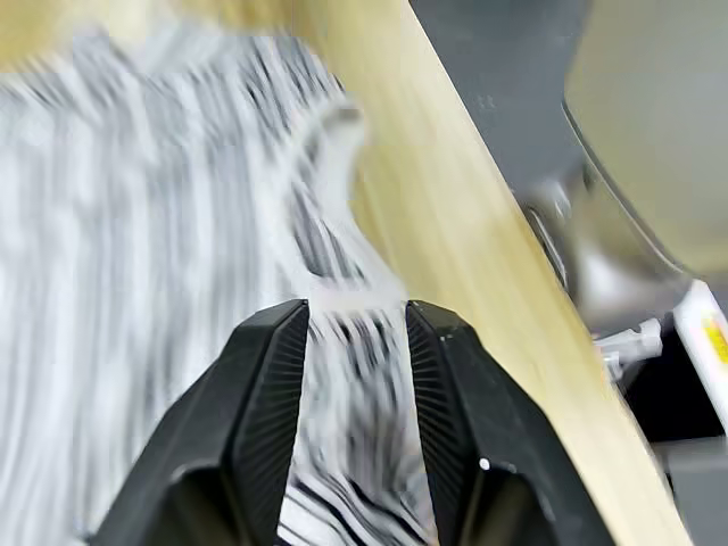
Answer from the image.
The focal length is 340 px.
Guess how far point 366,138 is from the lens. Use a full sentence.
From where the picture was taken, point 366,138 is about 24.9cm away.
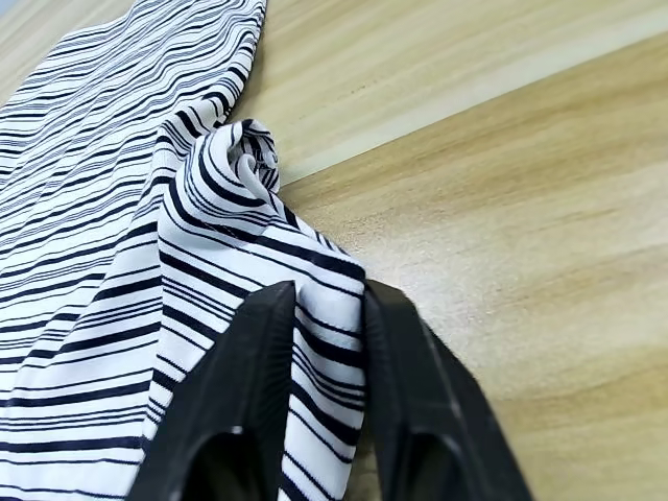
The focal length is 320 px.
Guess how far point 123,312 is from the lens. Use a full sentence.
From where the picture was taken, point 123,312 is about 13.6cm away.
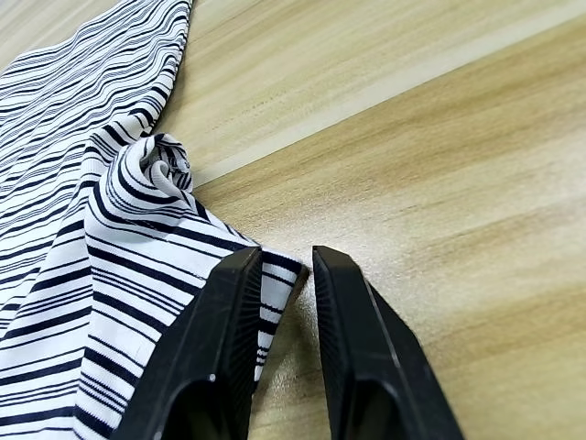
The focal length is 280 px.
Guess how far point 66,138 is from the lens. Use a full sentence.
From where the picture was taken, point 66,138 is about 20.2cm away.
